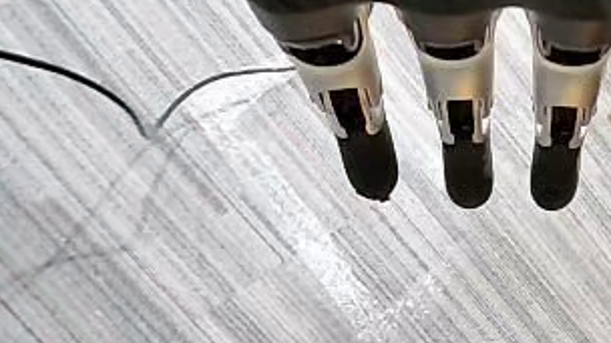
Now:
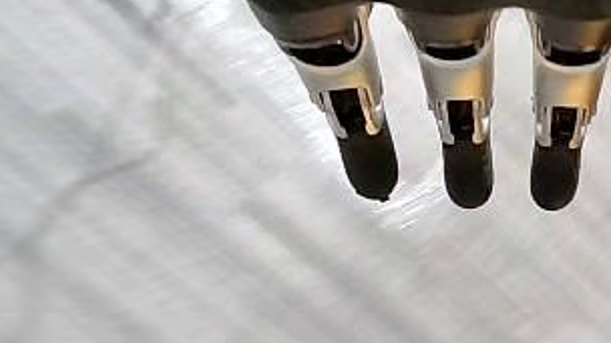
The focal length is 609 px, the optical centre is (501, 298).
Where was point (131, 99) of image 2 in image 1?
[120, 195]
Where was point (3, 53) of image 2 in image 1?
[1, 140]
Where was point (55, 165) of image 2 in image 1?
[24, 252]
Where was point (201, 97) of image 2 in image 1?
[191, 201]
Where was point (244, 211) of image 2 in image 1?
[212, 315]
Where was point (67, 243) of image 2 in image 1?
[20, 332]
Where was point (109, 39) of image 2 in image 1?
[111, 138]
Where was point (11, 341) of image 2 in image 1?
out of view
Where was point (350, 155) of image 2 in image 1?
on the gripper
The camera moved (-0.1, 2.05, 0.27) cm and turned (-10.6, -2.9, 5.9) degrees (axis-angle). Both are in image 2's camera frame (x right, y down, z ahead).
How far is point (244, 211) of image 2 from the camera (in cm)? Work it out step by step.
Match in image 1: (212, 315)
Lens distortion: small
Without the rotation = (212, 315) rotated by (10.6, 2.9, -5.9) degrees = (244, 230)
Disparity in y = 230 - 211 = 19 px
Pixels from centre = 230 - 298 = -68 px
Depth = (focal length · move down - pixels from centre · move ahead) / disparity = (609 · 2.05 - (-68) · 0.27) / 19 = (1248.45 - (-18.36)) / 19 = 1266.81 / 19 = 66.7 cm
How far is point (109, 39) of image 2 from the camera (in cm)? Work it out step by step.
Match in image 1: (111, 138)
Lens distortion: small
Without the rotation = (111, 138) rotated by (10.6, 2.9, -5.9) degrees = (110, 60)
Disparity in y = 60 - 39 = 21 px
Pixels from centre = 60 - 298 = -238 px
Depth = (focal length · move down - pixels from centre · move ahead) / disparity = (609 · 2.05 - (-238) · 0.27) / 21 = (1248.45 - (-64.26)) / 21 = 1312.71 / 21 = 62.5 cm
